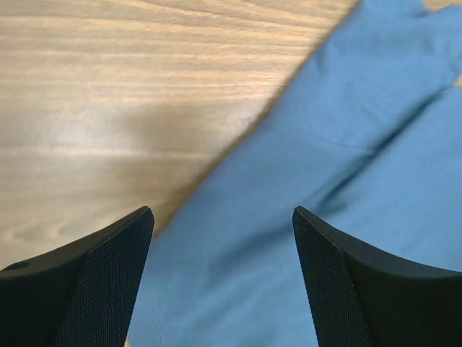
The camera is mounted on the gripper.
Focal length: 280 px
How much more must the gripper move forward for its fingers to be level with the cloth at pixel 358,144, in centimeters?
About 10.4 cm.
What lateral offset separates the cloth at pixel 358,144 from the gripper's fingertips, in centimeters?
12.1 cm right.
